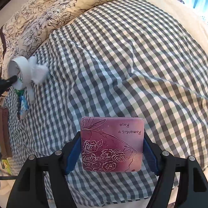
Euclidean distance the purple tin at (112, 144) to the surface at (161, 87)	4.7 in.
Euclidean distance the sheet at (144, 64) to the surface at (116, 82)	2.4 in.
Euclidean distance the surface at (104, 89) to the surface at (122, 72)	1.8 in.
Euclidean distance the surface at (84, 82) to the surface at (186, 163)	7.6 in.
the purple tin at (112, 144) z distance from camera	3.8 in.
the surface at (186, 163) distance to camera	1.9 in.
